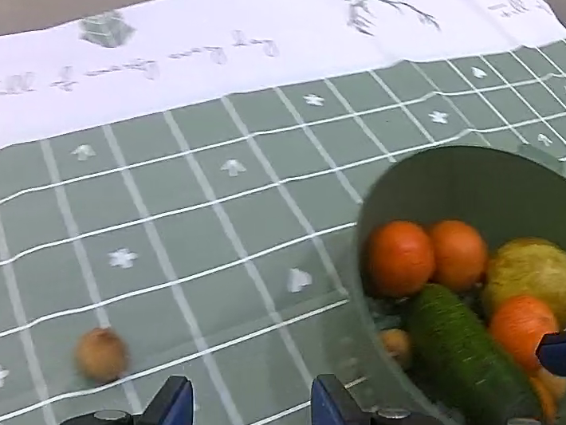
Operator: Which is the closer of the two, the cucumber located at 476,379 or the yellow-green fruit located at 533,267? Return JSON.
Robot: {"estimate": "cucumber"}
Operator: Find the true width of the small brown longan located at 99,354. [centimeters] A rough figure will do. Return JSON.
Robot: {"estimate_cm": 3}
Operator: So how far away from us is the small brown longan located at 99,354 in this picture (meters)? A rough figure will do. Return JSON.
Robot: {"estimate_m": 0.30}
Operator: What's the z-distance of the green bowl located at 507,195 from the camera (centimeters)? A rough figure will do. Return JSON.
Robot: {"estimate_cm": 35}
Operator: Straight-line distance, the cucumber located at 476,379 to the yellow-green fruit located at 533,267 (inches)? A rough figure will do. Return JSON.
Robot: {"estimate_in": 4}
